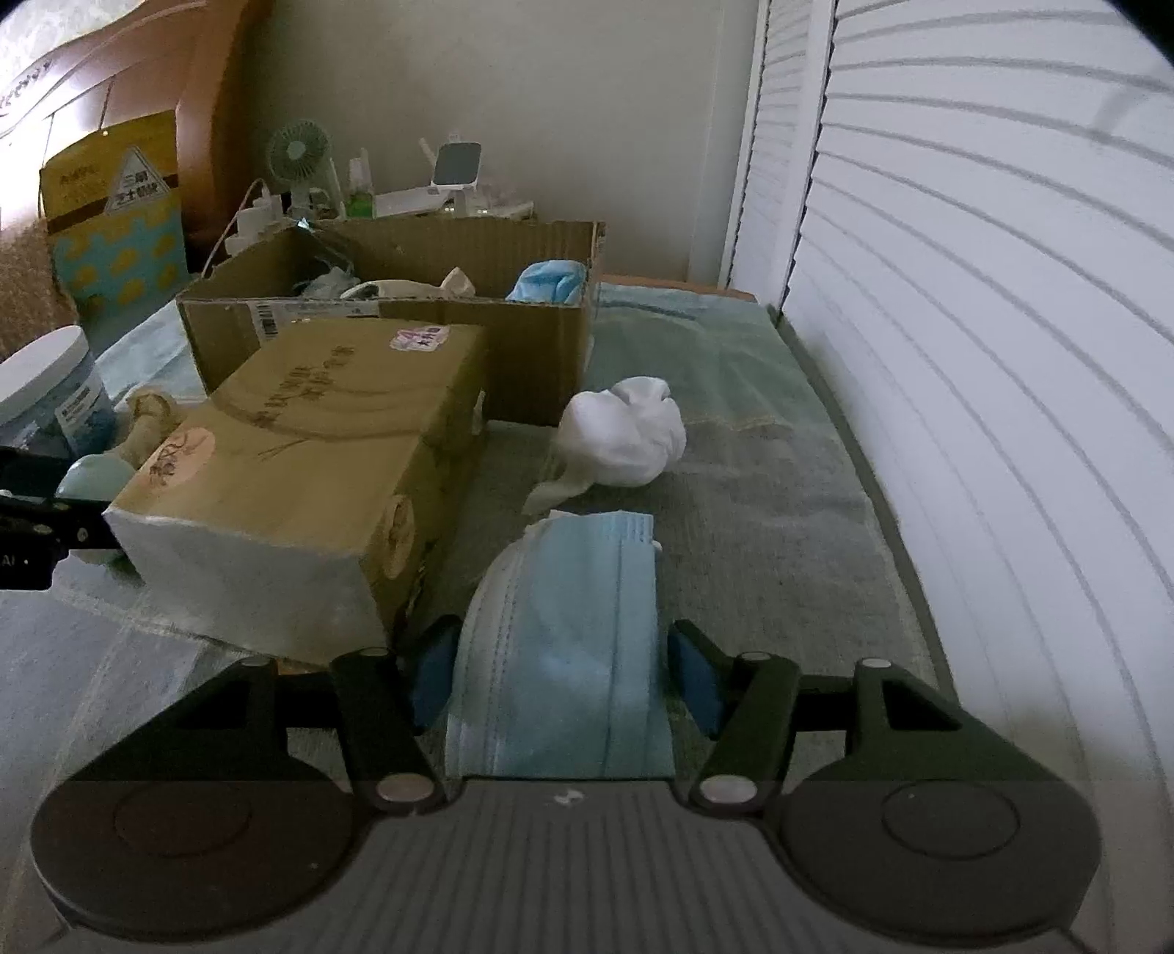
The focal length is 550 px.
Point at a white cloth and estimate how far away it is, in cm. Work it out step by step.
Position in the image: (621, 435)
Endpoints: (583, 392), (607, 485)
Size in pixels = √((607 − 583)² + (485 − 392)²) = 96 px
Physical size ≈ 3.6 cm
Distance = focal length × physical size / size in pixels = 550 × 3.6 / 96 = 20.6 cm
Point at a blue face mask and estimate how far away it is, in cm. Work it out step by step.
Position in the image: (560, 657)
Endpoints: (459, 646), (661, 644)
Size in pixels = √((661 − 459)² + (646 − 644)²) = 202 px
Physical size ≈ 4.7 cm
Distance = focal length × physical size / size in pixels = 550 × 4.7 / 202 = 12.8 cm
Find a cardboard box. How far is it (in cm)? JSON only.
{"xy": [291, 521], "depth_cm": 12.4}
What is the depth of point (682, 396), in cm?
27.8
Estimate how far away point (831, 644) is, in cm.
17.2
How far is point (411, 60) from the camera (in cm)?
67.1
